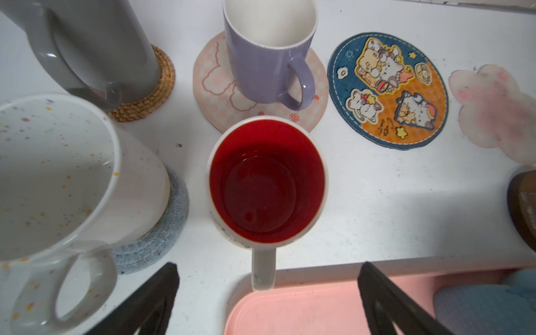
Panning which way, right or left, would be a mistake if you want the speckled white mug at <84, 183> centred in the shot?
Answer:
right
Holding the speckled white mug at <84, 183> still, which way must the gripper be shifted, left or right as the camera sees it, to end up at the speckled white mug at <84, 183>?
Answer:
left
